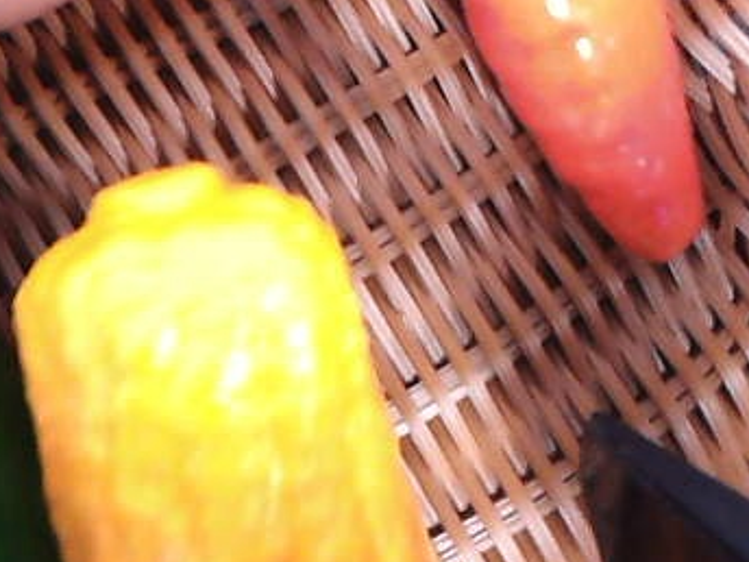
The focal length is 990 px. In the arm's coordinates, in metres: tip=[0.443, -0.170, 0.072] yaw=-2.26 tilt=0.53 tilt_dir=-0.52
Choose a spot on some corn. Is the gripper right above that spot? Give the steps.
Corn: pixel (234, 456)
Going straight down, the gripper lands at: (289, 445)
Error right in the image ≈ -0.004 m
Error up in the image ≈ 0.000 m
Image right, in the arm's axes = (cos(yaw), sin(yaw)) = (cos(-2.26), sin(-2.26)) = (-0.636, -0.772)
Image up, in the arm's axes = (-sin(yaw), cos(yaw)) = (0.772, -0.636)
Move = error right * image right + error up * image up = -0.004 * (-0.636, -0.772) + 0.000 * (0.772, -0.636) = (0.003, 0.003) m
Goal = tip + move = (0.443, -0.170) + (0.003, 0.003) = (0.446, -0.167) m
Distance to move = sqrt(0.003^2 + 0.003^2) = 0.004 m
Lined up (within 0.02 m)? 0.004 < 0.02, so yes
